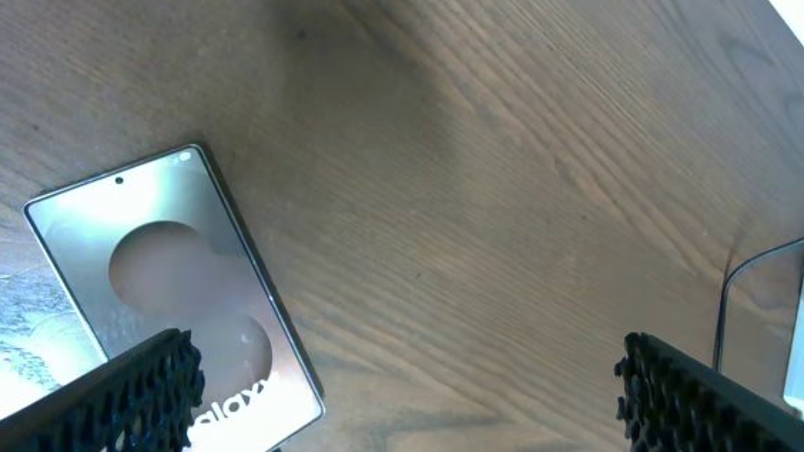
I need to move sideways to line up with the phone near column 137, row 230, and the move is 136 millimetres to the left.
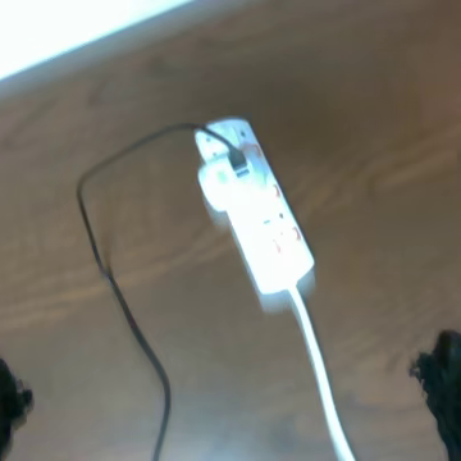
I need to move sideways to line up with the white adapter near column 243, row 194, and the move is 37 millimetres to the right.
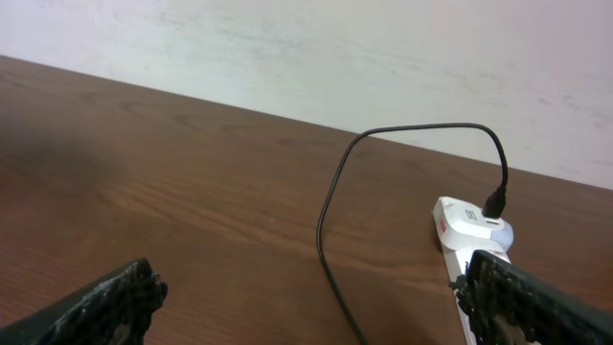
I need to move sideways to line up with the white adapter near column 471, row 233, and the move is 172 millimetres to the right.
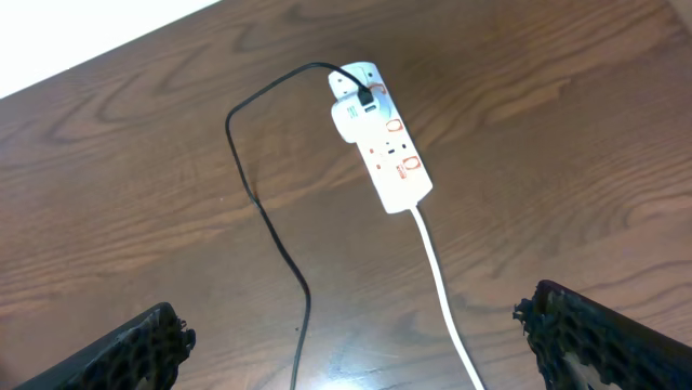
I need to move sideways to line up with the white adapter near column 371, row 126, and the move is 33 millimetres to the right.
